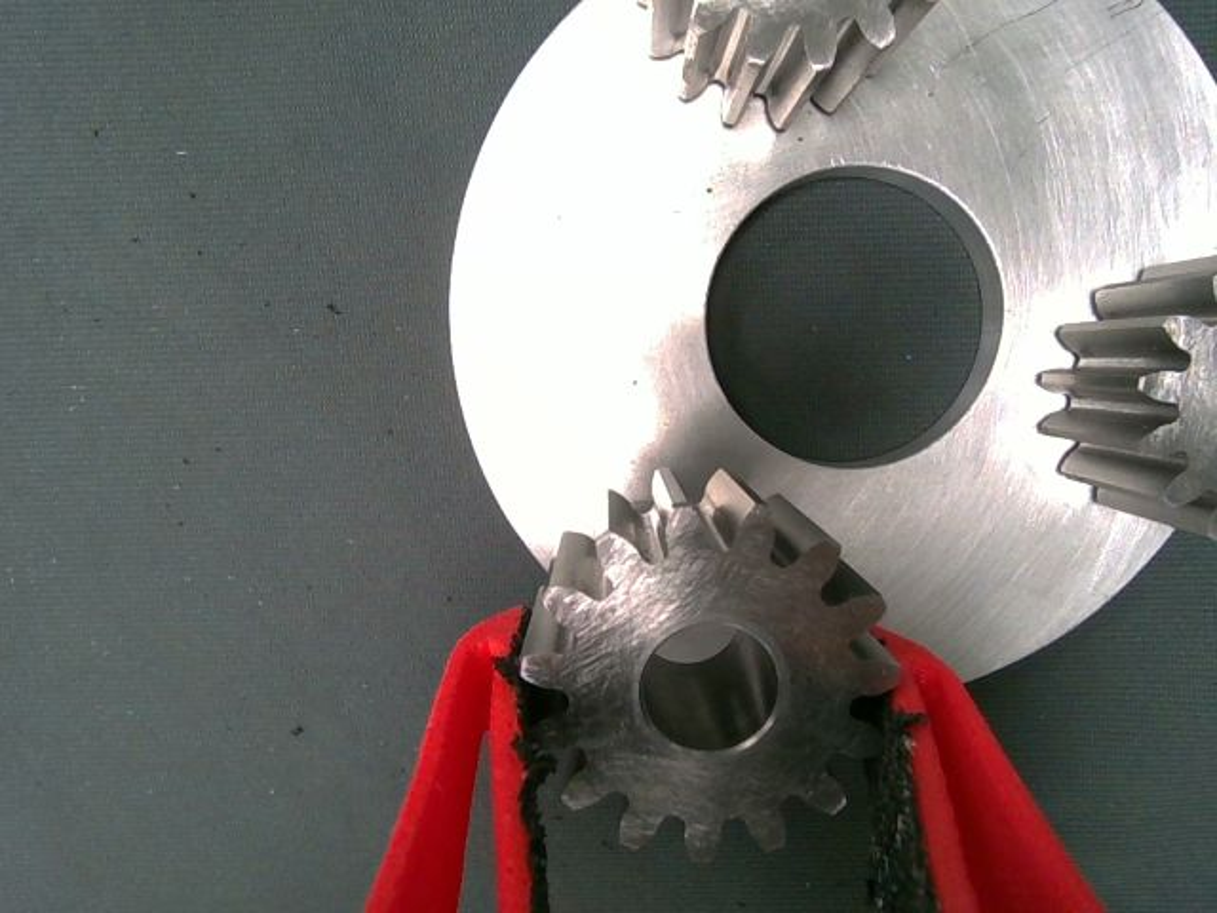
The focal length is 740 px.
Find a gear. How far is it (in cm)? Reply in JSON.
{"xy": [1138, 417], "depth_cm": 10.4}
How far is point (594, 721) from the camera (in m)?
0.079
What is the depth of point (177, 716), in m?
0.139
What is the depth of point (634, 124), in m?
0.118
